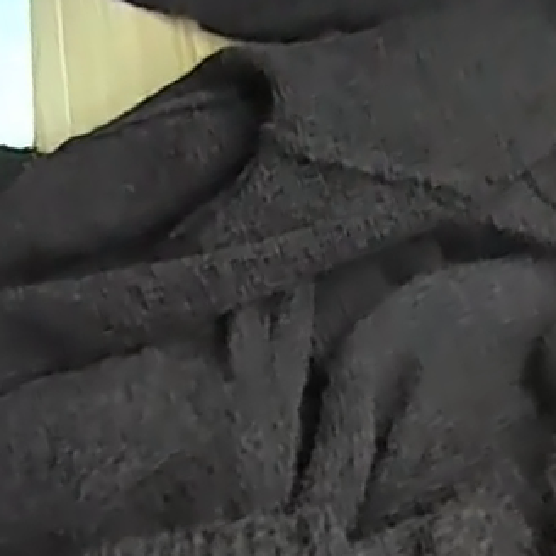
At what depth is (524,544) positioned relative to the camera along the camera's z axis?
0.407 metres

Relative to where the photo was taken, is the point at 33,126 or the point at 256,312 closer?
the point at 256,312

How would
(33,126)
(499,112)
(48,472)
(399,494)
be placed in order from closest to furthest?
(399,494), (48,472), (499,112), (33,126)

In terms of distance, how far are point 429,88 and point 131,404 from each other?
0.837 feet

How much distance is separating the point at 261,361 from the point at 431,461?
0.371ft

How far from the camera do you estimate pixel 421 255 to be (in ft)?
2.025

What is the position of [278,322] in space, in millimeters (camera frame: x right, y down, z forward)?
(0, 26, 591)

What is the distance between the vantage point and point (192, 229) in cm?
60.4

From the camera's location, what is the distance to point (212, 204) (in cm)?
60.4

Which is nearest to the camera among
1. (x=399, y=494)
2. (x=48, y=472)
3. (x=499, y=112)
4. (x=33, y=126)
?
(x=399, y=494)

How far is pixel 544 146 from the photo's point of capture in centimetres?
60.6

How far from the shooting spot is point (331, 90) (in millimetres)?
586

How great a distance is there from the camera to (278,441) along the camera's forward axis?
1.723 ft

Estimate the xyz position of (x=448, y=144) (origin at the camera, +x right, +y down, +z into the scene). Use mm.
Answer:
(100, -78, 583)

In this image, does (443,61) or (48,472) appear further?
(443,61)

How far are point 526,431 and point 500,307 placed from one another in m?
0.109

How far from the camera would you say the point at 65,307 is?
0.586 meters

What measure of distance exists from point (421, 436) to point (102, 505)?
0.550 feet

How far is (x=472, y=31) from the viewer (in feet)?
2.100

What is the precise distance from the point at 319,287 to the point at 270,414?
0.101 m

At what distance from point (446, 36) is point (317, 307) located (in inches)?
7.51

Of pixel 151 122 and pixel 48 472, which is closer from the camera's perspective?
pixel 48 472

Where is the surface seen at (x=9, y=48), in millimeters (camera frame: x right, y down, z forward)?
(-212, -182, 778)
